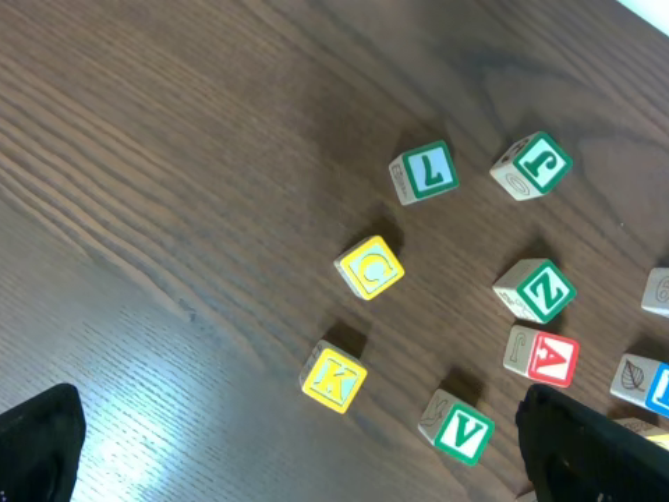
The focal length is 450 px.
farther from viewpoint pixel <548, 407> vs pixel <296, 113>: pixel <296, 113>
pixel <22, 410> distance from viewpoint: 0.072 meters
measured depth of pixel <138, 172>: 0.288 meters
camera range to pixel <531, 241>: 0.326 meters
